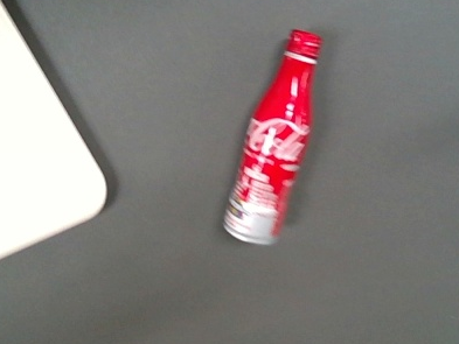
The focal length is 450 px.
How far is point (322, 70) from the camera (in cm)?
40.6
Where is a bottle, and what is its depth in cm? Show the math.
Position in the image: (279, 127)
Opposite edges: (247, 240), (307, 32)
Span in pixels = √((307 − 247)² + (240 − 32)²) = 216 px
Real span ≈ 18.4 cm
Depth = focal length × real span / span in pixels = 450 × 18.4 / 216 = 38.3 cm
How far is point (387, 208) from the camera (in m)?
0.456
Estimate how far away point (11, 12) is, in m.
0.379
